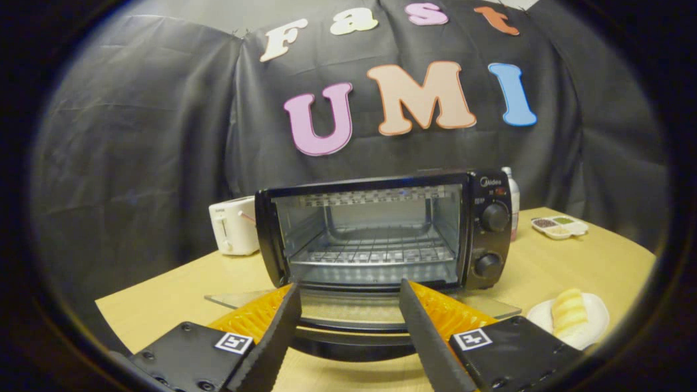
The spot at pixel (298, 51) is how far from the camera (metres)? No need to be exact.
About 0.77 m.
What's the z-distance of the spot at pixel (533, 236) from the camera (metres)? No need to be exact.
0.39 m, roughly.
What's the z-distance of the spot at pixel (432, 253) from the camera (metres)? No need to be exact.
Roughly 0.32 m from the viewpoint.
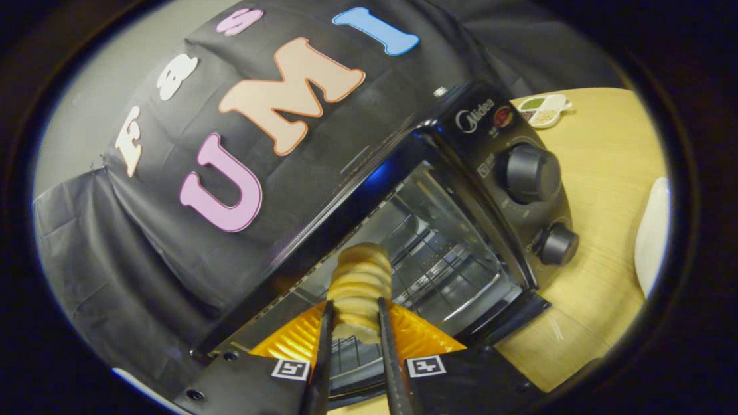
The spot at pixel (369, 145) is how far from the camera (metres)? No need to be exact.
About 0.55 m.
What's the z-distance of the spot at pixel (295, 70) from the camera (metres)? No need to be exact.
0.46 m, roughly.
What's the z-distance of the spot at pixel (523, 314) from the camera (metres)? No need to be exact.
Roughly 0.12 m from the viewpoint.
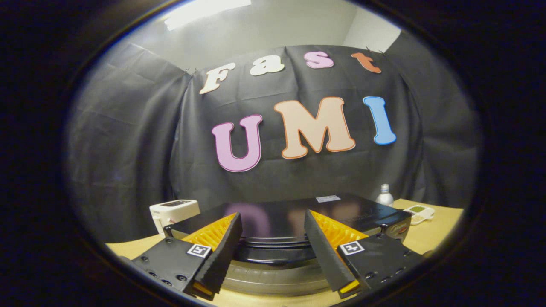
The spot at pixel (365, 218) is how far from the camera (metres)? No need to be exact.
About 0.14 m.
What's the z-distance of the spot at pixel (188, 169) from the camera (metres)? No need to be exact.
0.69 m, roughly.
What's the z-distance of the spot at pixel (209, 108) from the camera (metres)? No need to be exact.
Roughly 0.73 m from the viewpoint.
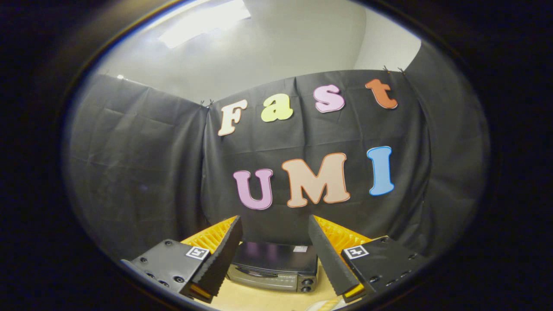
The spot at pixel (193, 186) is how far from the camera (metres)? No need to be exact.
About 0.91 m.
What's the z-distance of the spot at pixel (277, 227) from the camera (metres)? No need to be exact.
0.77 m, roughly.
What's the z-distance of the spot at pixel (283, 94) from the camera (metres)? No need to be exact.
Roughly 0.89 m from the viewpoint.
